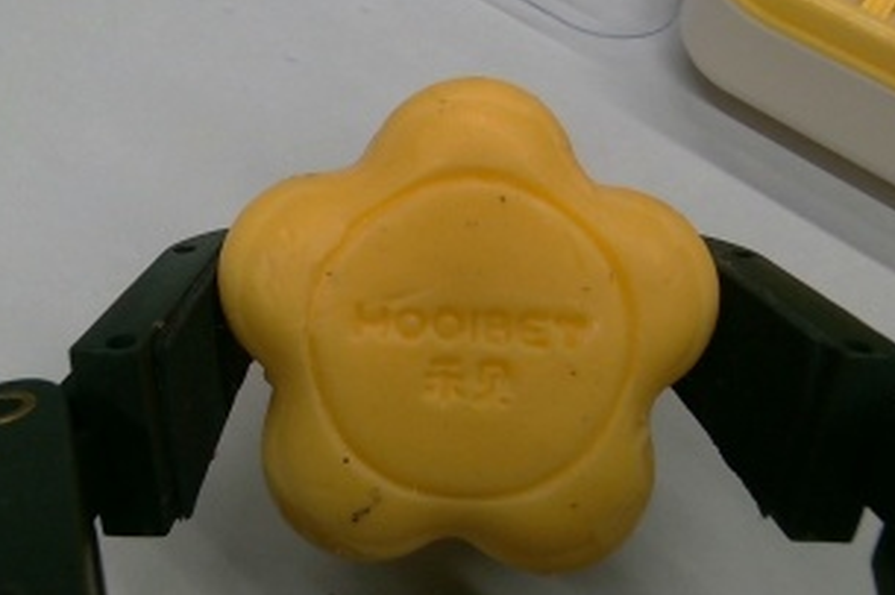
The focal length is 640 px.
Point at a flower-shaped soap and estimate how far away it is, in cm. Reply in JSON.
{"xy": [470, 294], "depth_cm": 6.6}
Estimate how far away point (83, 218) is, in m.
0.140
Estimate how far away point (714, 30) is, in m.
0.148
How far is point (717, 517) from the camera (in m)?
0.115
